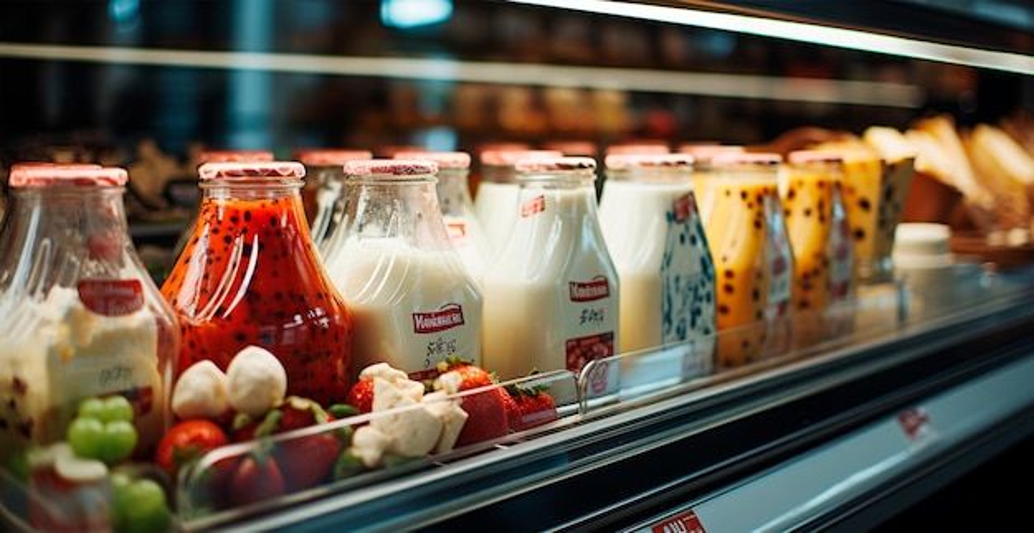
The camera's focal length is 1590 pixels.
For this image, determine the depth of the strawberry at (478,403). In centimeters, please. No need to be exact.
around 87 cm
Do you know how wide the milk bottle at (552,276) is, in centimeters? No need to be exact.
around 8 cm
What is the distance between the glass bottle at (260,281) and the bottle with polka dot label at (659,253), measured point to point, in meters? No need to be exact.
around 0.32 m
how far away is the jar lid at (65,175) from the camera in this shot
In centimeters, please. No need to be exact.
around 80 cm
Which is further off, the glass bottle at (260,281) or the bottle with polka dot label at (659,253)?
the bottle with polka dot label
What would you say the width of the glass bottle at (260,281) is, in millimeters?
around 84 mm
